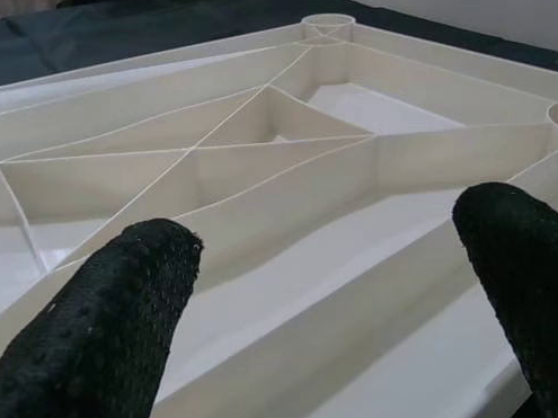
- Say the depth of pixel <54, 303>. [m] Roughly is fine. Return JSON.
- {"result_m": 0.07}
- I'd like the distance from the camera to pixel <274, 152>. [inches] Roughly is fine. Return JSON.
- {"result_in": 9}
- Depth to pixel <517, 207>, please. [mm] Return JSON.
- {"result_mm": 83}
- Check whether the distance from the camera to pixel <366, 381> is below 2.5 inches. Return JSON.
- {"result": false}
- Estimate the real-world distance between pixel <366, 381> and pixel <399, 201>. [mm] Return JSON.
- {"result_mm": 113}
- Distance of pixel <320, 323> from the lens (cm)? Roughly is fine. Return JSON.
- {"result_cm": 15}
